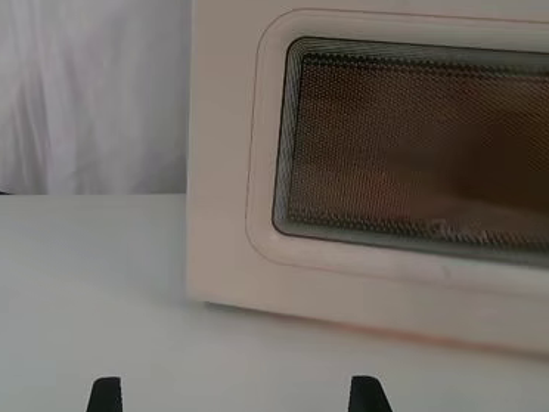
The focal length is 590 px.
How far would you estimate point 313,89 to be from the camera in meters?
0.36

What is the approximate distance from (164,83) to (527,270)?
413 millimetres

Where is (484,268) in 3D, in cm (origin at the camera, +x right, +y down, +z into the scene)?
(13.7, 4.1, 40.5)

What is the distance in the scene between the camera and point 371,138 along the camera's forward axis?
0.38 m

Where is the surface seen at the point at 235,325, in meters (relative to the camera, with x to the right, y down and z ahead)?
(-0.028, 0.083, 0.407)

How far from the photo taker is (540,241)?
0.41 meters

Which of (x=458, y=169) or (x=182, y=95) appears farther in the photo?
(x=182, y=95)

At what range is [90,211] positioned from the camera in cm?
56.4

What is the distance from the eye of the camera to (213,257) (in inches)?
15.48

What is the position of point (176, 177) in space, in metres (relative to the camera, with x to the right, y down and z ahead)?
(-0.117, -0.033, 0.684)

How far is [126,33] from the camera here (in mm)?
613

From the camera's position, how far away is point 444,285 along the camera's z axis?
0.42 meters

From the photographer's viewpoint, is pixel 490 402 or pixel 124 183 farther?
pixel 124 183

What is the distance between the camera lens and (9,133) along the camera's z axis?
0.62m

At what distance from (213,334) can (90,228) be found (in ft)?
0.65

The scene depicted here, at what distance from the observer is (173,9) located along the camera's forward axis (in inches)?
24.26

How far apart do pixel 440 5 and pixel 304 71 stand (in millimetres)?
85

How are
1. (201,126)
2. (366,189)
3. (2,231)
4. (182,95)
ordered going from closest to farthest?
(201,126) → (366,189) → (2,231) → (182,95)

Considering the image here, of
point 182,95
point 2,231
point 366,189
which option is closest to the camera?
point 366,189

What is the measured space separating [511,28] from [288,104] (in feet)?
0.45

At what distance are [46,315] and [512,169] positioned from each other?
32.5cm

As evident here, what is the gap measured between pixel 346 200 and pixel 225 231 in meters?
0.08

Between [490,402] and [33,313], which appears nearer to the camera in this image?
[490,402]
